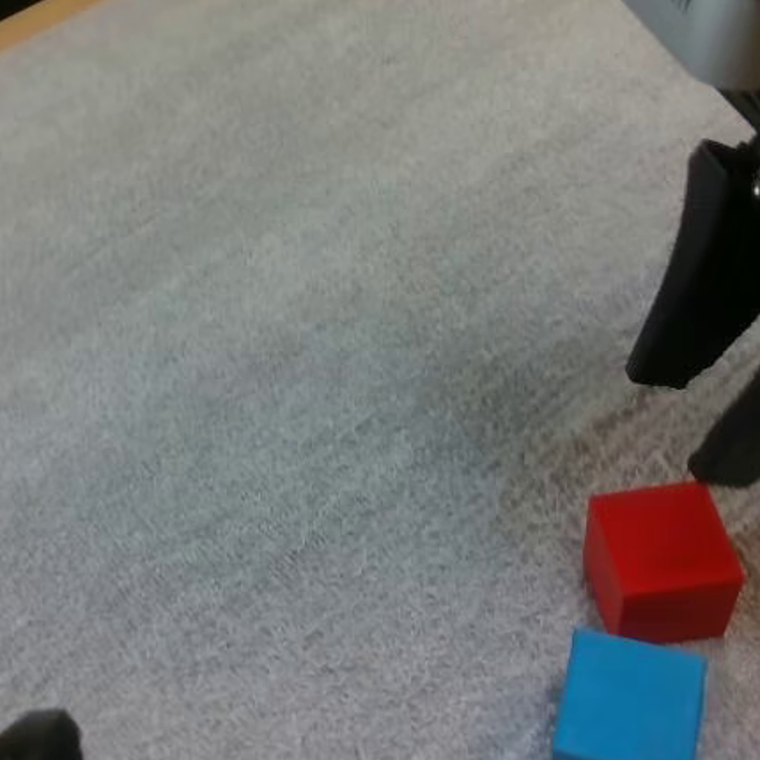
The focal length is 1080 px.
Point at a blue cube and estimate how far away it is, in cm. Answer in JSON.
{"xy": [624, 750], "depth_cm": 28.7}
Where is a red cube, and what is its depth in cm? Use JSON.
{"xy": [659, 557], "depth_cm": 32.9}
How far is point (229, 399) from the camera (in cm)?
43.9
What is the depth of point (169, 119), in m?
0.582
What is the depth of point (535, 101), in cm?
57.0
